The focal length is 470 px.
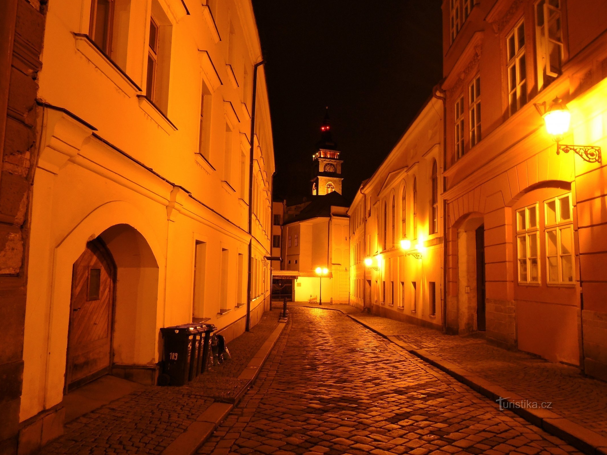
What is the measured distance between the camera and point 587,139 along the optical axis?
8.15 metres

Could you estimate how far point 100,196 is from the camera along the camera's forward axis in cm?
559

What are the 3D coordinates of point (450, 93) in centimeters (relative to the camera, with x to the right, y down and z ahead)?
(523, -474, 1654)

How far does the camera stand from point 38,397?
14.6ft

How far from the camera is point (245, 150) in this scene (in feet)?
55.3

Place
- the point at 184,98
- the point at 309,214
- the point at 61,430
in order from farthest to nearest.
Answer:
1. the point at 309,214
2. the point at 184,98
3. the point at 61,430

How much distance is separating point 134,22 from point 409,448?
6490 mm

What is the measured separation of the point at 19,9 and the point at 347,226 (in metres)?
46.3

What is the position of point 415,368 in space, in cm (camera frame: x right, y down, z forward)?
(240, 303, 1003)

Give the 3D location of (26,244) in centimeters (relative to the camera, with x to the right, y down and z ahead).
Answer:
(-251, 15, 424)

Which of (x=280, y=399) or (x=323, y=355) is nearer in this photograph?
(x=280, y=399)

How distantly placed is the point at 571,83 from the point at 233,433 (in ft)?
27.3

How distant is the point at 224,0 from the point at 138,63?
24.0 ft

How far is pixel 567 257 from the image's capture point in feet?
30.0

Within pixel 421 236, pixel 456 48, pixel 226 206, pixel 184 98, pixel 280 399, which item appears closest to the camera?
pixel 280 399

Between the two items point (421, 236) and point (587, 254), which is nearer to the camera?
point (587, 254)

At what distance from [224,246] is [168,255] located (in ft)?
17.7

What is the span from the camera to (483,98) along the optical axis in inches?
522

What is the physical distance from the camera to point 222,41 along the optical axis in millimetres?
12594

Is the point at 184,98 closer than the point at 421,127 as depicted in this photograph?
Yes

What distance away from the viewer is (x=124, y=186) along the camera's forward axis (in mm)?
6300

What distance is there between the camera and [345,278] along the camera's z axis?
158 feet

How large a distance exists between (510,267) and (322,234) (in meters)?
39.4
